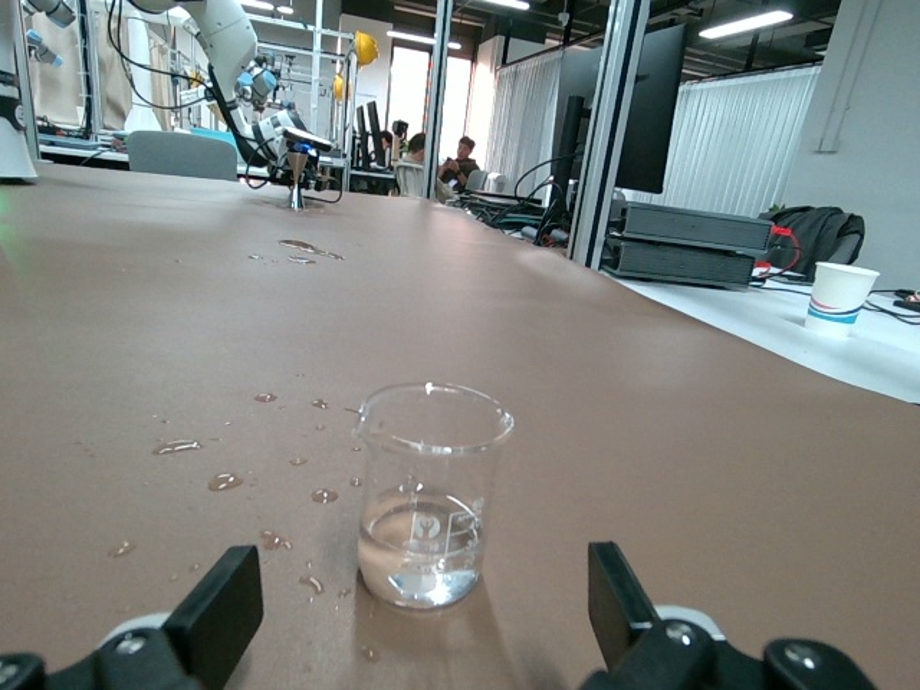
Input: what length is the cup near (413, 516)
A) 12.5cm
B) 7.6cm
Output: B
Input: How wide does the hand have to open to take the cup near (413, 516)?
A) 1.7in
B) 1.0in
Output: A
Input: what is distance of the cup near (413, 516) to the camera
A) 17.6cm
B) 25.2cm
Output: A
